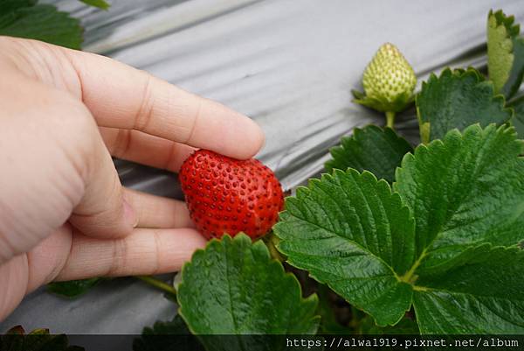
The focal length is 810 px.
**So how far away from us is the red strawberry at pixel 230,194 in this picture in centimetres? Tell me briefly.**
In this image, the depth of the red strawberry at pixel 230,194 is roughly 25.7 cm.

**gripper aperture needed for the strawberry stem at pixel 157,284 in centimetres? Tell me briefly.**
The real width of the strawberry stem at pixel 157,284 is roughly 0.3 cm.

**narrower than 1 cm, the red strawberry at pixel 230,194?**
Nope.

